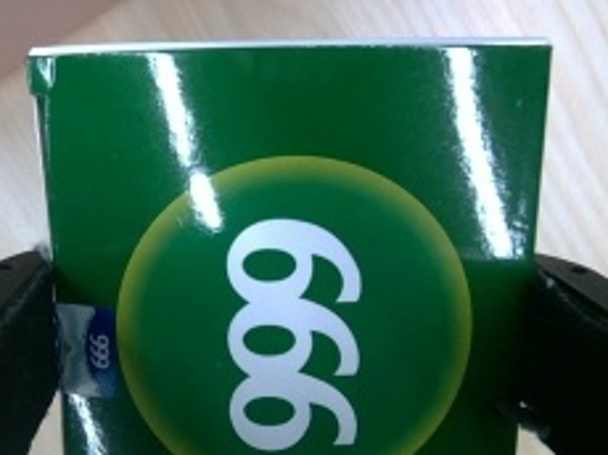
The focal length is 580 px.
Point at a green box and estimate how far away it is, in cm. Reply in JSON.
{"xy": [294, 181], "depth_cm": 8.4}
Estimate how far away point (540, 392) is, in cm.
8.5
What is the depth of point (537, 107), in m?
0.081
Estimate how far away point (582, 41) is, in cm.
24.3
